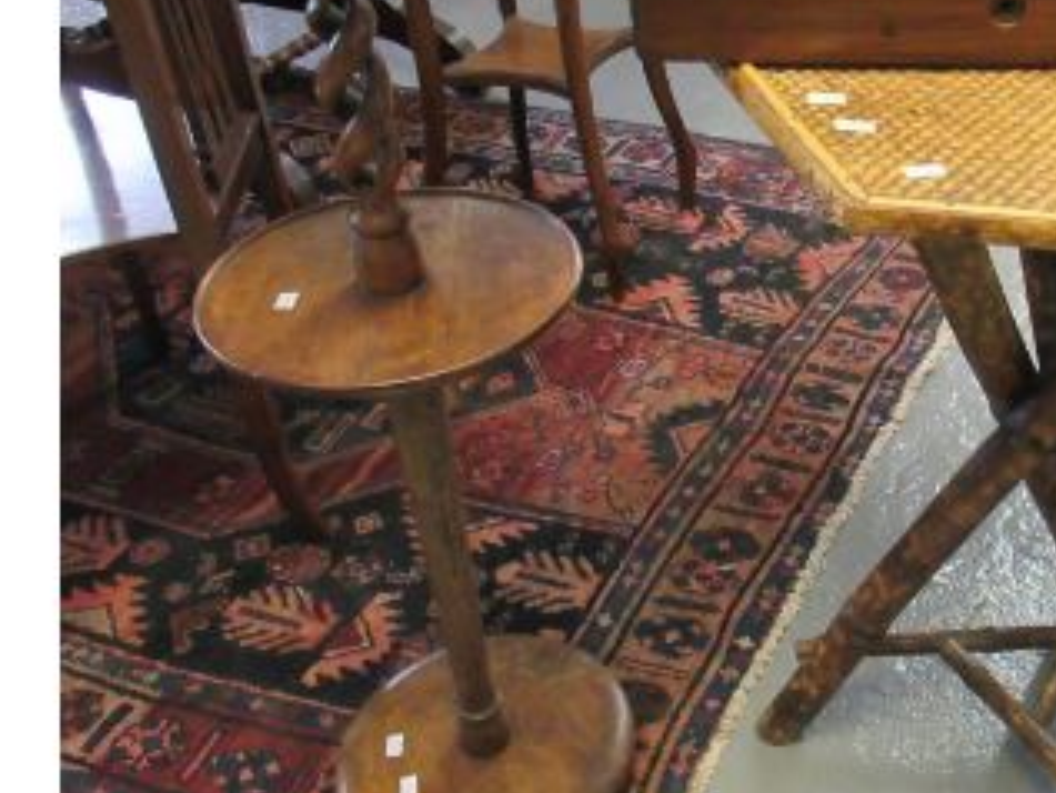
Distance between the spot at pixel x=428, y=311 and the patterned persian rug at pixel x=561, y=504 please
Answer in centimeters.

about 64 cm

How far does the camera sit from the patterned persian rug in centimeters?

about 184 cm

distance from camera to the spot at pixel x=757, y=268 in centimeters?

about 222 cm

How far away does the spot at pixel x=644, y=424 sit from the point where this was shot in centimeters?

about 195 cm

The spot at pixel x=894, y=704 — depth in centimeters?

about 164 cm

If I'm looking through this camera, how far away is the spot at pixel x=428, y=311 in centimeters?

about 123 cm

